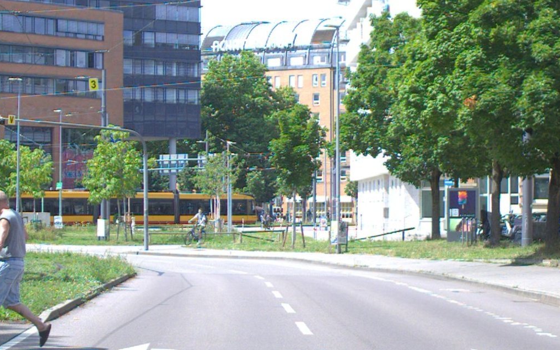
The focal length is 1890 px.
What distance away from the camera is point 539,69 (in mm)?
49633

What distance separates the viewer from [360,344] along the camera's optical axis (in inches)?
861

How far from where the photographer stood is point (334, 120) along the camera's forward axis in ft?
260

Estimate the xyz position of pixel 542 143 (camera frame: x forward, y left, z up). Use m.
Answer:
(57.00, -7.86, 0.95)

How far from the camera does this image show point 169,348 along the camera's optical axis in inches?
819

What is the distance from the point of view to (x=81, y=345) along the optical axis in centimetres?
2040

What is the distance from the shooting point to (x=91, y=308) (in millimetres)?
27697

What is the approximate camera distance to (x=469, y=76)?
52427 mm

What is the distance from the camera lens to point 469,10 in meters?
55.2

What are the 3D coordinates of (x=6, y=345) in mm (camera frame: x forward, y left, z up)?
(19554, 2844, -1765)

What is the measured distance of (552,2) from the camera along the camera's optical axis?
48.8 m
